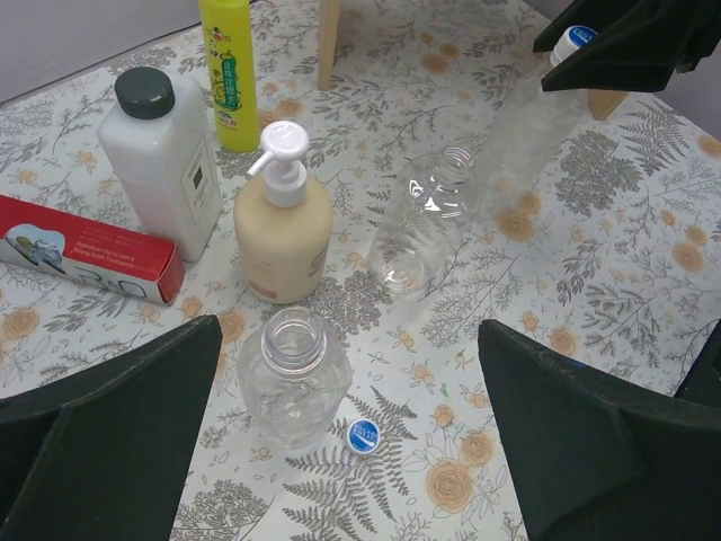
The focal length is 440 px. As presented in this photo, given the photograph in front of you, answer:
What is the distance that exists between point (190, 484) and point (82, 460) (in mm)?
311

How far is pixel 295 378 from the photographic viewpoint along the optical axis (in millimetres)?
208

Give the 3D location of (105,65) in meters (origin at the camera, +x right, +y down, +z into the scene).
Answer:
(-0.295, -0.250, 0.523)

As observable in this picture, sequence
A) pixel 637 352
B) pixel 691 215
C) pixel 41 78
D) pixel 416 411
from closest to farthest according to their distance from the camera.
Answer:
1. pixel 416 411
2. pixel 637 352
3. pixel 41 78
4. pixel 691 215

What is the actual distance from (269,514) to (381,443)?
0.106 metres

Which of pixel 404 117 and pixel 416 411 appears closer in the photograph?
pixel 416 411

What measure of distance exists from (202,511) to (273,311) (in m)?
0.174

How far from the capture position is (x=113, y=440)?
8.6cm

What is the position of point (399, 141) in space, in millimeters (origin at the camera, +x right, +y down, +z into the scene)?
(58, -162, 536)

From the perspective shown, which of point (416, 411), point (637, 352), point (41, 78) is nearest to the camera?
point (416, 411)

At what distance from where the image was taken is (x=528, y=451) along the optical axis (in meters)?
0.107

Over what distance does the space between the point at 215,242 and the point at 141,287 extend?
89mm

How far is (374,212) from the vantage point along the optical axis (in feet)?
1.594

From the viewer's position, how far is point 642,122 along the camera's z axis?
0.622 metres

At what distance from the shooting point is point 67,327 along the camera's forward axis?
1.262 feet

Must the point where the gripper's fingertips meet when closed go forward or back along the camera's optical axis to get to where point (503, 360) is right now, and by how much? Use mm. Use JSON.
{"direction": "back", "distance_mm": 24}

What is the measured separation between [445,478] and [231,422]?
0.619 feet

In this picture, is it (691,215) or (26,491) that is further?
(691,215)

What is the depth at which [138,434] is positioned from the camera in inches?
3.79

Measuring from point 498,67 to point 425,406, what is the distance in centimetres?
49.4

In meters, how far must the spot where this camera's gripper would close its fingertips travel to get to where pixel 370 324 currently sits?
0.281

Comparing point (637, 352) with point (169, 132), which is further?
point (637, 352)

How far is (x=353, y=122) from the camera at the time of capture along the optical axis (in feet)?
1.769

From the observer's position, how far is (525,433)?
0.109 m

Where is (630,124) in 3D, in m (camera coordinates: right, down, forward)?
(0.393, -0.211, 0.615)

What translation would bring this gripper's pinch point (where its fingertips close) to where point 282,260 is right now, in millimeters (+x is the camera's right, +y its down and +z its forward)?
(-51, -28, 187)

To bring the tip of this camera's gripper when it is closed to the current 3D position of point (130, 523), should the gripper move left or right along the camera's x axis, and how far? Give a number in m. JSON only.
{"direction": "left", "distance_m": 0.046}
